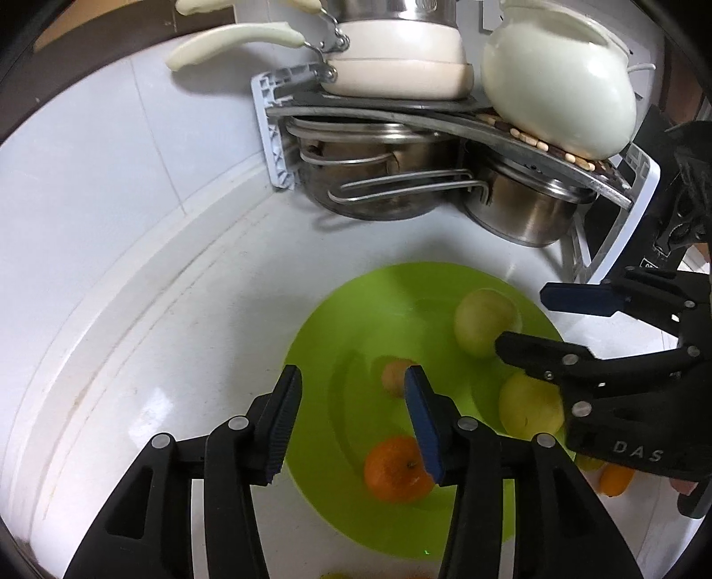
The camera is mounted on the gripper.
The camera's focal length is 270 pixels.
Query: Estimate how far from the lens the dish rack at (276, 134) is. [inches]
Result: 10.5 inches
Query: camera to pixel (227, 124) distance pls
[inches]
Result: 9.5 inches
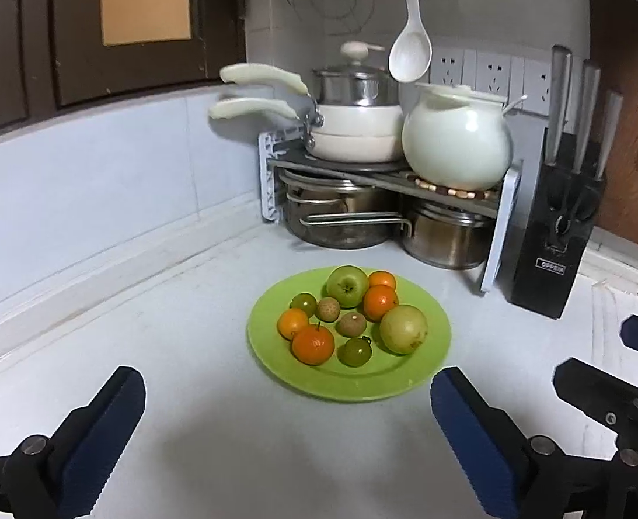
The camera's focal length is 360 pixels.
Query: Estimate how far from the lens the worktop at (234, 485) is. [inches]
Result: 8.9 inches
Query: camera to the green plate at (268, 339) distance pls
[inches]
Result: 14.0 inches
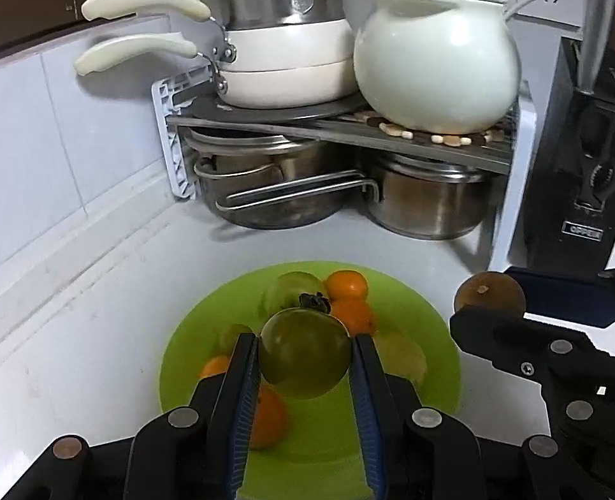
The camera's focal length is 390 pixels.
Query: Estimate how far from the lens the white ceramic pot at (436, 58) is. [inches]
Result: 10.2 inches
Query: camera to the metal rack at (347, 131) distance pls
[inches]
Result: 13.2 inches
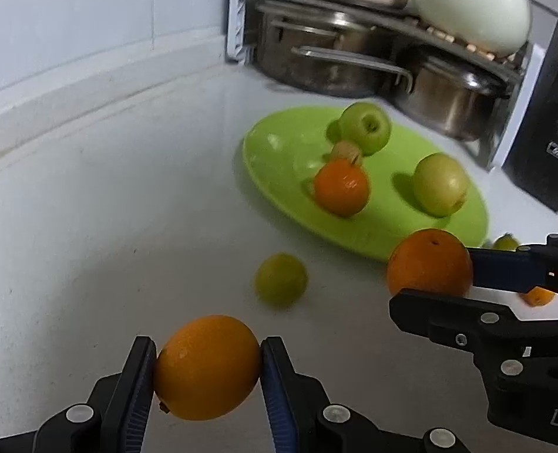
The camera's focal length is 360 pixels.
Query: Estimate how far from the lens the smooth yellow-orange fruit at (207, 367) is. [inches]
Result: 3.8 inches
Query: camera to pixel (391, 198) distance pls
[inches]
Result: 11.5 inches
